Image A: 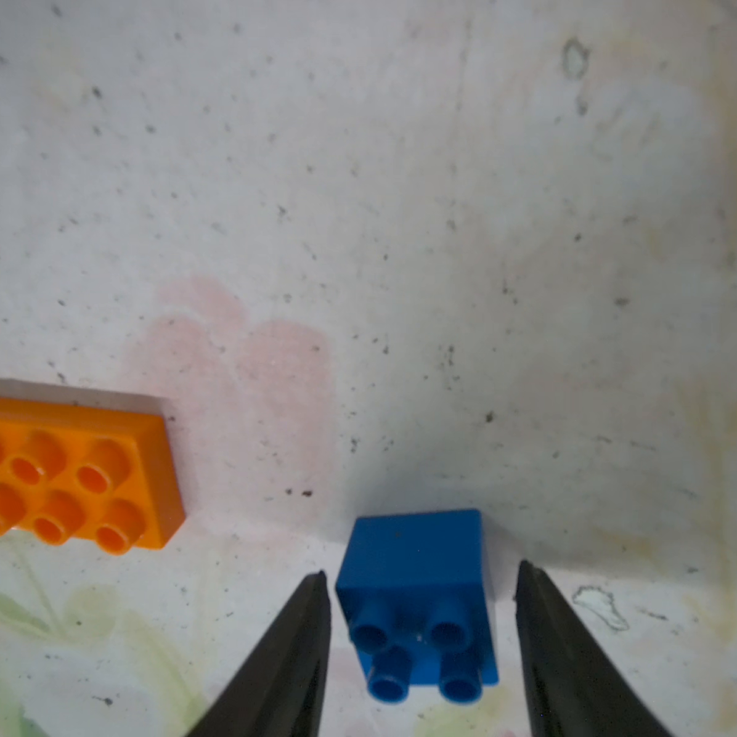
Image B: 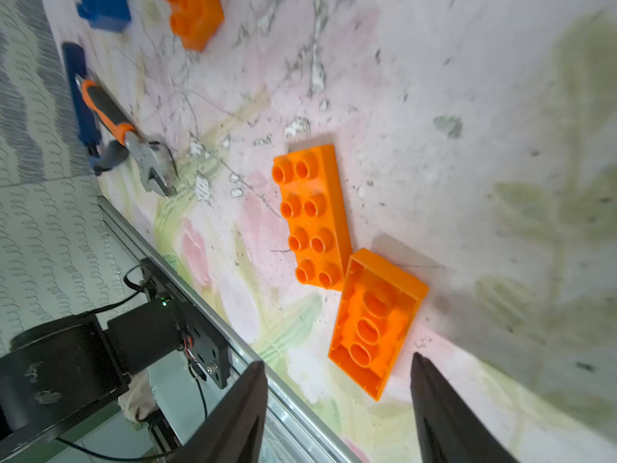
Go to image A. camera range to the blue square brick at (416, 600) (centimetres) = 8
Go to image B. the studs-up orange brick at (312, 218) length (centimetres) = 6
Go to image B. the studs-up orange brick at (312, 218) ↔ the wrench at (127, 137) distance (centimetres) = 24
